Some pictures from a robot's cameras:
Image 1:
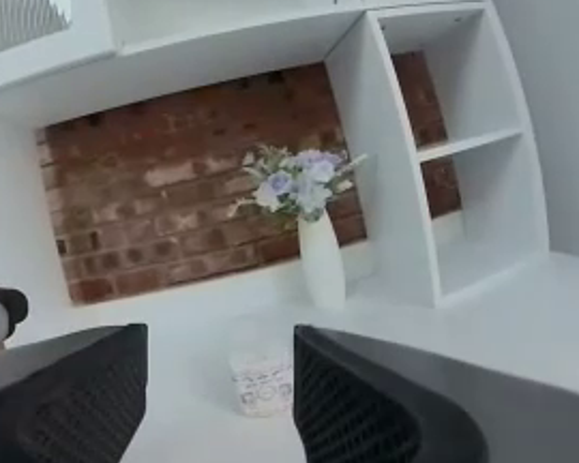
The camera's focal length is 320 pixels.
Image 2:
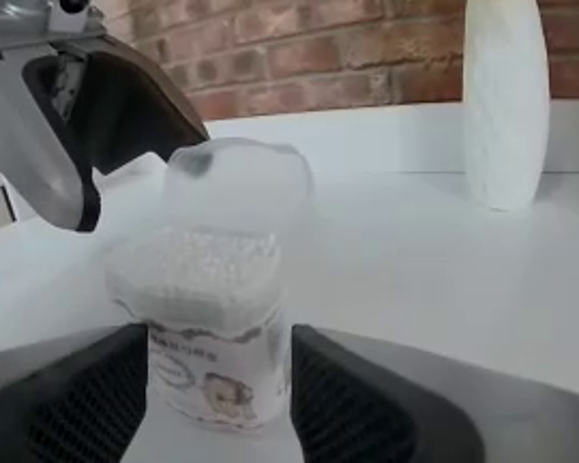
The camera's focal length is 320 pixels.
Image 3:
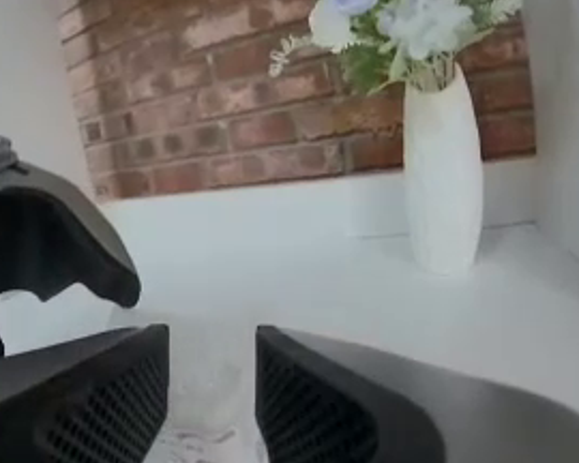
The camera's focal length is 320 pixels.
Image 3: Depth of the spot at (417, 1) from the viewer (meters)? 0.204
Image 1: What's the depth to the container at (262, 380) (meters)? 0.380
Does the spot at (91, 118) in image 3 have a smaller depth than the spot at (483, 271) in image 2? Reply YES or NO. NO
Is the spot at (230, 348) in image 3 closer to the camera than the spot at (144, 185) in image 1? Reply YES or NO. YES
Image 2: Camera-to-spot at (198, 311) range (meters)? 0.101
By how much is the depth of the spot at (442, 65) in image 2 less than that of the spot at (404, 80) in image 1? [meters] 0.390
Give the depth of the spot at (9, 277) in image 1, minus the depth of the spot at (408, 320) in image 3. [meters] 0.149
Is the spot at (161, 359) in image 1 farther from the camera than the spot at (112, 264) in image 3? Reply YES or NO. YES
